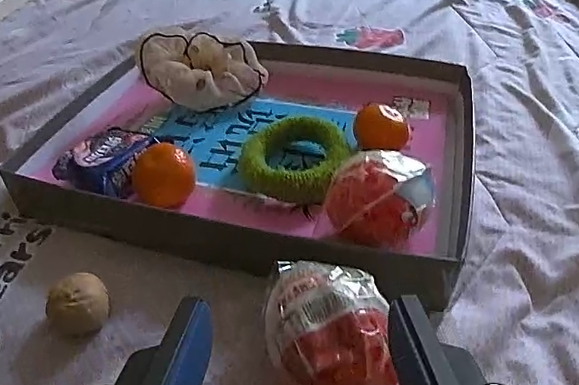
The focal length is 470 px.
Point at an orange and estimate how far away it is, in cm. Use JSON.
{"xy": [162, 179], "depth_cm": 26.8}
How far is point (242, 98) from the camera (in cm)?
36.6
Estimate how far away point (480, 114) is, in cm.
36.4
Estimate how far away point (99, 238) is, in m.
0.270
